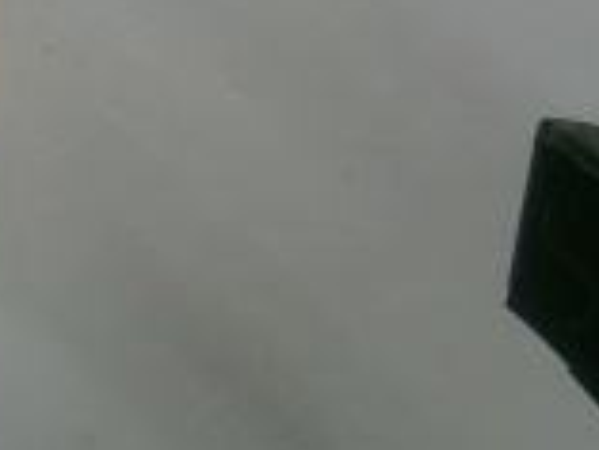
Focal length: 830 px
**i need the depth for point (70, 188)
No need to be exact.**
~6 inches

**Guess how far point (9, 230) is from the lens. No need to be exact.**
~6 inches

**Estimate the distance between the camera and point (288, 280). No need to be exact.**
~7 inches

**point (261, 299) further than 10 inches from cam
Answer yes or no.**
no

**Point (177, 143) is less than 4 inches from camera, true? Answer yes or no.**
no

**Measure point (177, 143) to point (162, 268), straight line. No need to be exact.**
~1 inch

**What's the distance from my viewpoint to point (143, 306)? No need to be exact.**
~6 inches

